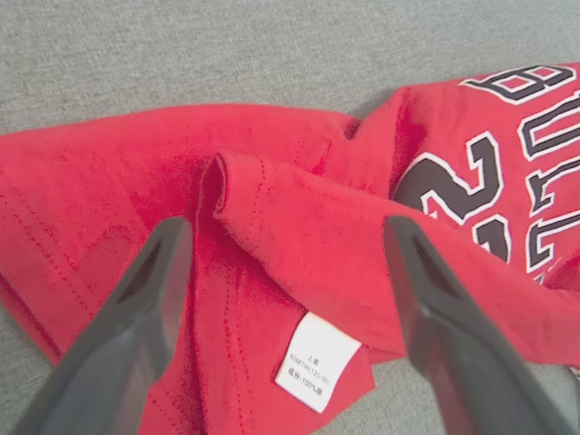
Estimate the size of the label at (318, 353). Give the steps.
Real span ~ 3.1 cm
Opposite edges: (295, 396), (334, 326)
Span in pixels = sqrt((334 - 295)**2 + (396 - 326)**2) = 80 px
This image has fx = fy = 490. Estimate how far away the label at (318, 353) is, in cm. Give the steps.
Depth = focal length * real span / span in pixels = 490 * 3.1 / 80 = 19.0 cm
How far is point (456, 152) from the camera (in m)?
0.230
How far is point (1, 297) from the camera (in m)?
0.144
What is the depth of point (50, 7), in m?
0.176
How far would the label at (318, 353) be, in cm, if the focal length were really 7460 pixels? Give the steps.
Depth = focal length * real span / span in pixels = 7460 * 3.1 / 80 = 289.1 cm
